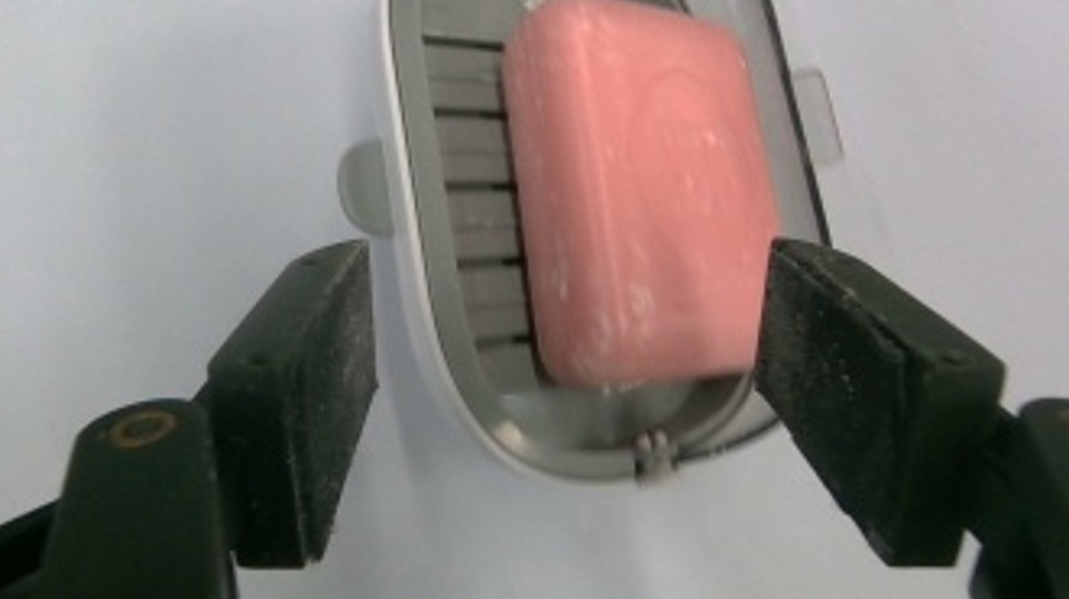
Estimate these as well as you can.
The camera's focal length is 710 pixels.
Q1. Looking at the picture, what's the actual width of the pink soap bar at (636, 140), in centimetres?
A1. I'd put it at 5.0 cm.

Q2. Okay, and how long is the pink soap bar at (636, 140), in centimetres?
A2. I make the pink soap bar at (636, 140) about 7.4 cm.

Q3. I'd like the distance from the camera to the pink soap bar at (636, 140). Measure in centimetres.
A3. About 13.4 cm from the camera.

